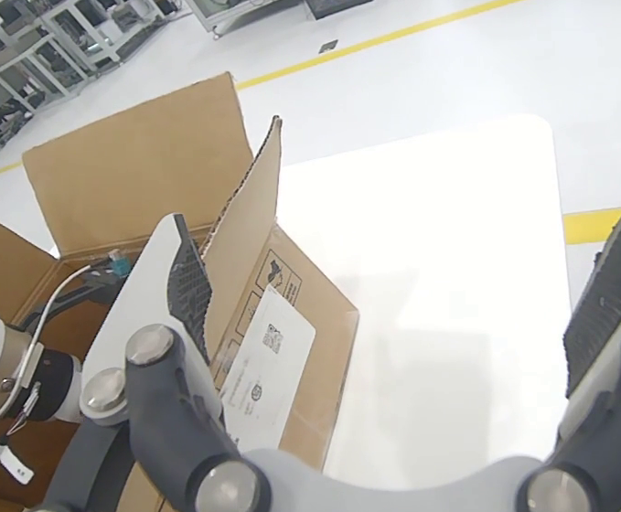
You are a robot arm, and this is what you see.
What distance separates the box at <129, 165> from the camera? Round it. 42 cm
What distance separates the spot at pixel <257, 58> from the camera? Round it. 306 cm
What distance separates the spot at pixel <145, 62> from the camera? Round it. 432 cm
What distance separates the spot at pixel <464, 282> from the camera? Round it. 42 cm
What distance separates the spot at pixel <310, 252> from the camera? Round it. 56 cm
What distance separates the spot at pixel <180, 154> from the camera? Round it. 39 cm
